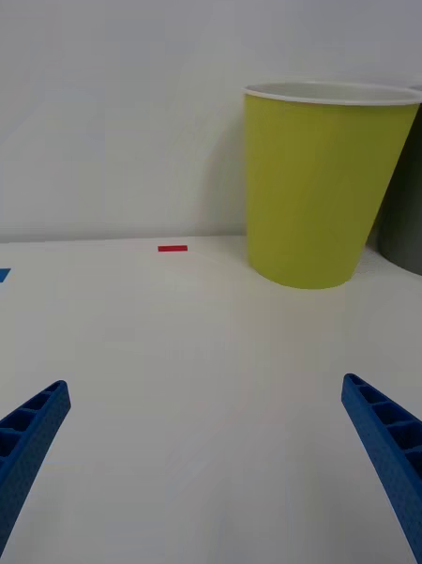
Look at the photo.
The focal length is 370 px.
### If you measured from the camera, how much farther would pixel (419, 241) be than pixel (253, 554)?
27.5cm

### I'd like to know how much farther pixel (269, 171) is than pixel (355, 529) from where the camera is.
17.5cm

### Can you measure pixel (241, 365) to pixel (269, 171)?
21.6cm

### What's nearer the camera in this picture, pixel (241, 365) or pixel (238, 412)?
pixel (238, 412)

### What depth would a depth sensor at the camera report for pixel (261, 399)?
32.7cm

